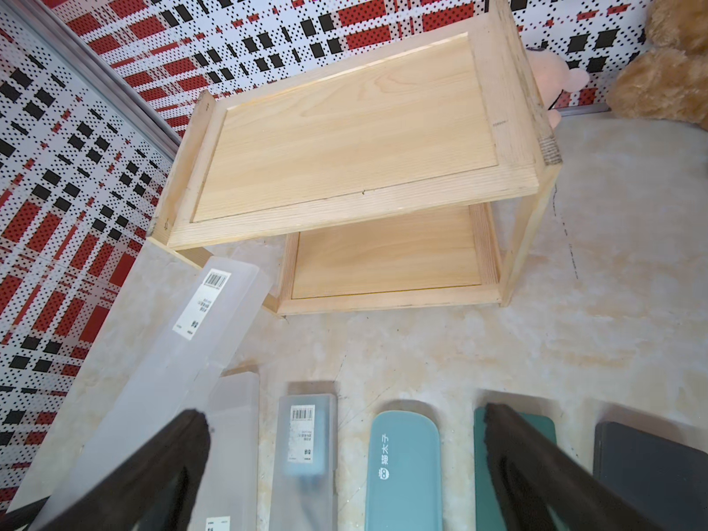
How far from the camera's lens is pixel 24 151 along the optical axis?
484 mm

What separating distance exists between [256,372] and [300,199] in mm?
281

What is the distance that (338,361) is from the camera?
400mm

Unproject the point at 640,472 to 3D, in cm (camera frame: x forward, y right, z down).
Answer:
(26.1, 23.8, 16.1)

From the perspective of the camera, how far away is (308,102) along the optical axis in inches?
11.77

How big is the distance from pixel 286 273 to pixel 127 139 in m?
0.516

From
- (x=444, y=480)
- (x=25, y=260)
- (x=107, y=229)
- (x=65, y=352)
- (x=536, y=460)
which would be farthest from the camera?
(x=107, y=229)

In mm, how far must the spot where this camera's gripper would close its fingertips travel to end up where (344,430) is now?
299

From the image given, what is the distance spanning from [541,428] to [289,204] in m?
0.303

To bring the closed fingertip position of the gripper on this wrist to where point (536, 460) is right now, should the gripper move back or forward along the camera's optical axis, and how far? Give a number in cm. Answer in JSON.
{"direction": "back", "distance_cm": 2.2}

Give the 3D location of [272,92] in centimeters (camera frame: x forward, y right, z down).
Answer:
(31.7, -8.9, -17.5)

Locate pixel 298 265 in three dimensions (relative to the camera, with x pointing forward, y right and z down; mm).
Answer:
(461, -87, -1)

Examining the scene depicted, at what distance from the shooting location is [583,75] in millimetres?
401

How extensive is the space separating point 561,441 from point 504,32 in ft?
1.144

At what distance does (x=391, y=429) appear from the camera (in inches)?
13.03

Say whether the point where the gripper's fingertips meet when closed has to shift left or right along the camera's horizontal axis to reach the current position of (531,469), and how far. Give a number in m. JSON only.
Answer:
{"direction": "right", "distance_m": 0.047}

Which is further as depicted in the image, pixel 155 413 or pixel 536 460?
pixel 155 413

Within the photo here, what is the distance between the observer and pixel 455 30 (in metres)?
0.270

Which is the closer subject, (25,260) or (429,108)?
(429,108)

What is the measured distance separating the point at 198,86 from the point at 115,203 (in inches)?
11.77

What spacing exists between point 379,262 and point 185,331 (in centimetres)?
26.2

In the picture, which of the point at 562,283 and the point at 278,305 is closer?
the point at 562,283

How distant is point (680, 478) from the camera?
25.5cm

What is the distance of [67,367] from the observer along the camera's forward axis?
0.555 metres

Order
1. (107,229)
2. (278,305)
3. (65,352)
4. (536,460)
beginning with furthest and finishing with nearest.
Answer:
(107,229) > (65,352) > (278,305) > (536,460)

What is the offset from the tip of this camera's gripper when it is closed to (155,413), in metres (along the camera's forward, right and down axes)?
(0.107, -0.136, 0.047)

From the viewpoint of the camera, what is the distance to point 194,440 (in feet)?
0.304
